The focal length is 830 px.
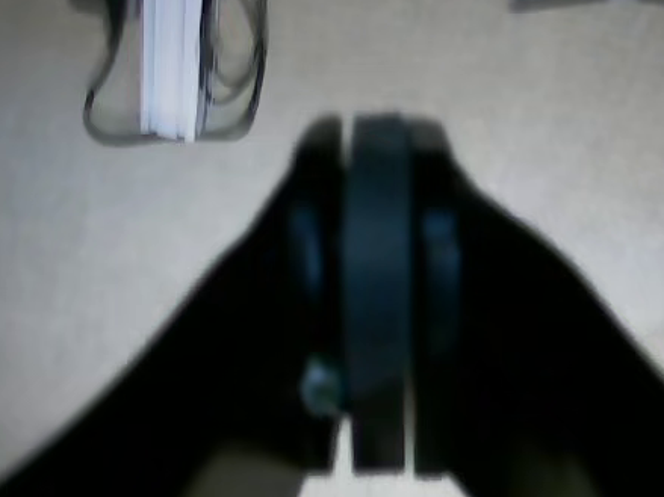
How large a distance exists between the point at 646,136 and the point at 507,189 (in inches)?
6.17

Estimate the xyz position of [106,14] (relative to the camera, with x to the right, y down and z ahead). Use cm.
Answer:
(-23.1, -24.4, 87.3)

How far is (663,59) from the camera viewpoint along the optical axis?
31.20 inches

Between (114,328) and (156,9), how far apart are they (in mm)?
470

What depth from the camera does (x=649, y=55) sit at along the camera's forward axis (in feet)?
2.60

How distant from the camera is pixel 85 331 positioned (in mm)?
1125

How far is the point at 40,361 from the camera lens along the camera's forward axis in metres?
1.17

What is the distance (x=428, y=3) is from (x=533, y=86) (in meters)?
0.14

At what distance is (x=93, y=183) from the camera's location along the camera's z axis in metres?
0.99

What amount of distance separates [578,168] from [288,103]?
319 mm

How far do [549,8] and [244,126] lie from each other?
0.35m

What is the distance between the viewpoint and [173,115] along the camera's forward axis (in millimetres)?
863

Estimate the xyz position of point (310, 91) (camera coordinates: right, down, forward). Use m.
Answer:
(-0.020, -0.167, 0.877)

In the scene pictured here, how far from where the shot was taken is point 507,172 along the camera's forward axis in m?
0.89

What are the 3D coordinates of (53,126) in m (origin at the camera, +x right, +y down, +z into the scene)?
(-0.311, -0.139, 0.961)

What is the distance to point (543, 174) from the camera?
0.88 meters

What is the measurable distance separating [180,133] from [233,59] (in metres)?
0.10

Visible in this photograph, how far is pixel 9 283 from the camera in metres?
1.10
